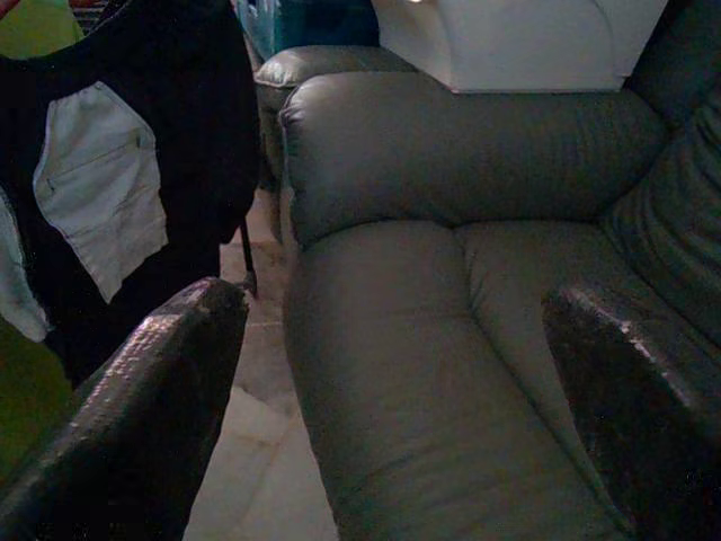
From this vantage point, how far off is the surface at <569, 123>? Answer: About 0.65m.
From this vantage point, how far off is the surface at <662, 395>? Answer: About 0.06m.
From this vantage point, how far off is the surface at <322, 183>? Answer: About 0.56m.
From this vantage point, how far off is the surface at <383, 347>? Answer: About 0.47m.
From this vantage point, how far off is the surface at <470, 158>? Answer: About 0.61m.
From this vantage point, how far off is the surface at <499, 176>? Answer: About 0.63m.
